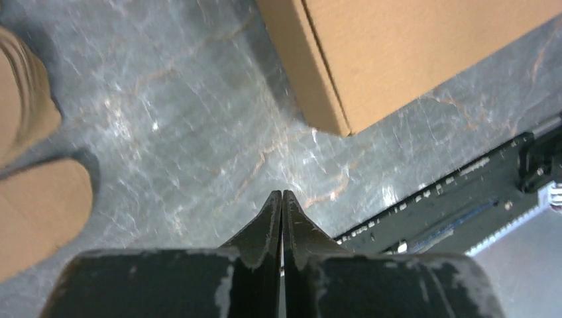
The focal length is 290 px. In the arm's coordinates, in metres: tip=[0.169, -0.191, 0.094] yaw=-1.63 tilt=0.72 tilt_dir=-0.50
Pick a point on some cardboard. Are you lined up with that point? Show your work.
Cardboard: at (369, 52)
Where the gripper would land if lowered straight down: (244, 158)
Offset right in the image ~ 0.065 m
Offset up in the image ~ 0.075 m
Image right, in the arm's axes = (cos(yaw), sin(yaw)) = (cos(-1.63), sin(-1.63)) = (-0.059, -0.998)
Image up, in the arm's axes = (-sin(yaw), cos(yaw)) = (0.998, -0.059)
Move = offset right * image right + offset up * image up = 0.065 * (-0.059, -0.998) + 0.075 * (0.998, -0.059) = (0.071, -0.069) m
Target = tip + move = (0.169, -0.191) + (0.071, -0.069) = (0.240, -0.260) m
Length of the move = sqrt(0.071**2 + (-0.069)**2) = 0.099 m
Lined up (within 0.02 m)? 0.099 >= 0.02, so no
